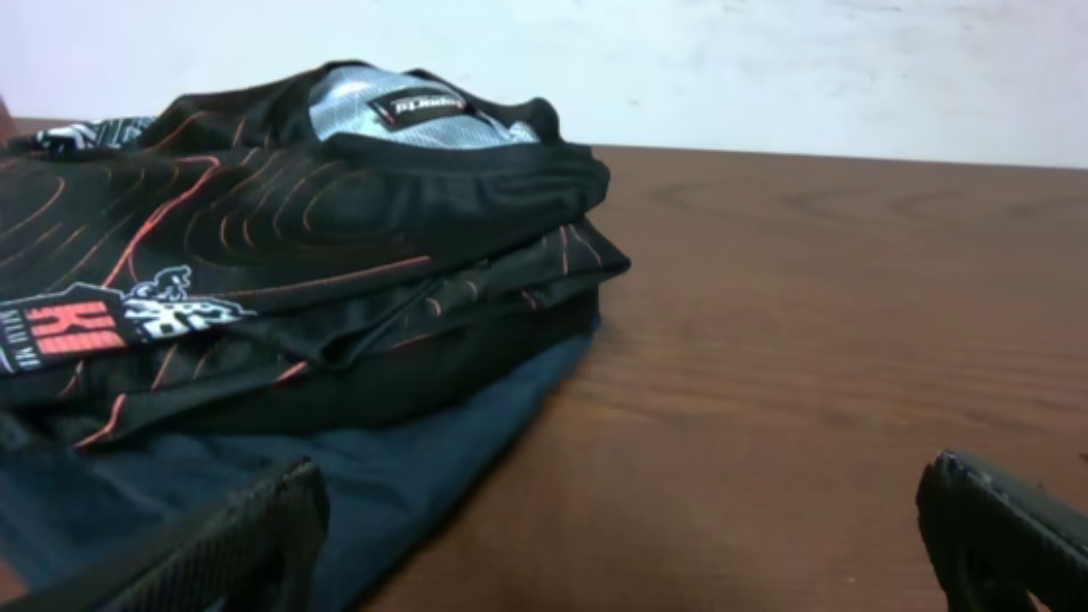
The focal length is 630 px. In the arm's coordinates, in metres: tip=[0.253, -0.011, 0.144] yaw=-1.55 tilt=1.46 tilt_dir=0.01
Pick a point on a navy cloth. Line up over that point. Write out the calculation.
Navy cloth: at (408, 457)
Where the gripper would land: below the image
Gap right in the image: about -0.073 m
Gap up in the image: about 0.100 m
Image right, in the arm's axes = (cos(yaw), sin(yaw)) = (cos(-1.55), sin(-1.55)) = (0.021, -1.000)
Image up, in the arm's axes = (-sin(yaw), cos(yaw)) = (1.000, 0.021)
Move = gap right * image right + gap up * image up = -0.073 * (0.021, -1.000) + 0.100 * (1.000, 0.021) = (0.098, 0.075) m
Target = tip + move = (0.253, -0.011) + (0.098, 0.075) = (0.351, 0.064) m
Distance to move = sqrt(0.098^2 + 0.075^2) = 0.123 m
Lined up to begin with (within 0.02 m)? 0.123 >= 0.02, so no
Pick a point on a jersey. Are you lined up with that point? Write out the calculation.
Jersey: at (292, 243)
Where the gripper would land: below the image
Gap right in the image: about -0.122 m
Gap up in the image: about 0.143 m
Image right, in the arm's axes = (cos(yaw), sin(yaw)) = (cos(-1.55), sin(-1.55)) = (0.021, -1.000)
Image up, in the arm's axes = (-sin(yaw), cos(yaw)) = (1.000, 0.021)
Move = gap right * image right + gap up * image up = -0.122 * (0.021, -1.000) + 0.143 * (1.000, 0.021) = (0.140, 0.125) m
Target = tip + move = (0.253, -0.011) + (0.140, 0.125) = (0.393, 0.114) m
Distance to move = sqrt(0.140^2 + 0.125^2) = 0.188 m
Lined up (within 0.02 m)? 0.188 >= 0.02, so no
